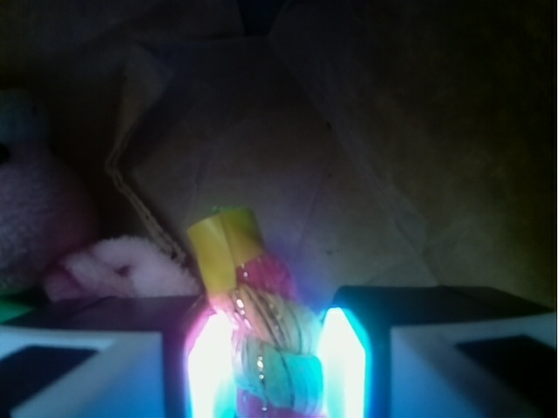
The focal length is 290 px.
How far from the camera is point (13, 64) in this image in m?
0.091
